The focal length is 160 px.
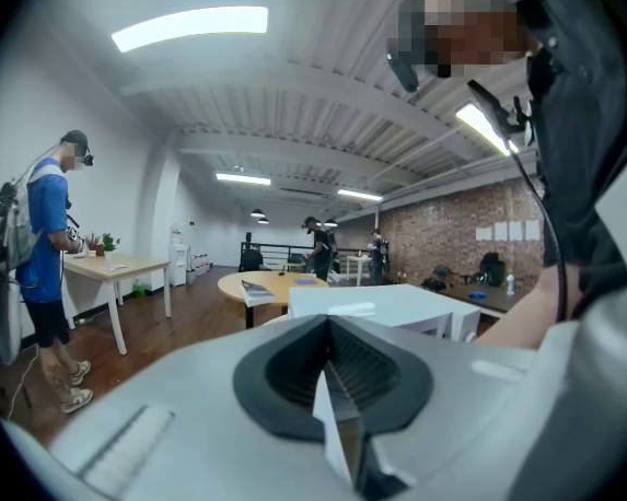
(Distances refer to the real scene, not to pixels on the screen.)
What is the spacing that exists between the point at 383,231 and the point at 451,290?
11.744 ft

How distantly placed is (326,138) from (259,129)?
1.082 meters

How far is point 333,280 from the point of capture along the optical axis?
4.228 m

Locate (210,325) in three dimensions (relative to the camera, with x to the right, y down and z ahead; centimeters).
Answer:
(-122.6, 91.5, 173.6)

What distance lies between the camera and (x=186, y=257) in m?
3.108

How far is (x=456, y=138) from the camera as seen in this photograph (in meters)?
1.491

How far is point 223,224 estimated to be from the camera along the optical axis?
4637mm

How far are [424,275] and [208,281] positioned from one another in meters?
4.745

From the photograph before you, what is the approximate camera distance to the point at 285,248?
4789mm

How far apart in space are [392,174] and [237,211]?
4330 mm

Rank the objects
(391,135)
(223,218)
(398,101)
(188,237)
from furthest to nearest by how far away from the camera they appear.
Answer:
1. (223,218)
2. (188,237)
3. (391,135)
4. (398,101)

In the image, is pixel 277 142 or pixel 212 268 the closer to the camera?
pixel 277 142

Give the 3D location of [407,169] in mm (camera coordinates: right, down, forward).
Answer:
(1990, -1699, 2897)

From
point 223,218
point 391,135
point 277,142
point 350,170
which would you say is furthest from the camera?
point 223,218

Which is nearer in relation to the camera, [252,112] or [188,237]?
[252,112]

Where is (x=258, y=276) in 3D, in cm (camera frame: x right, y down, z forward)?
(-53.9, 25.8, 158.5)

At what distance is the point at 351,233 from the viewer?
16.312ft

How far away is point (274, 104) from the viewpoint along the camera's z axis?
1579 millimetres

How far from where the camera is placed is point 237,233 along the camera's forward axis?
4.784m

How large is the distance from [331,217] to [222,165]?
342.7 centimetres

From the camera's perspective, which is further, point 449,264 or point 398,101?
point 449,264

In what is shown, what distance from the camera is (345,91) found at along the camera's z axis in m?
1.117

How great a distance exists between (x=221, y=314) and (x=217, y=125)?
9.234 feet
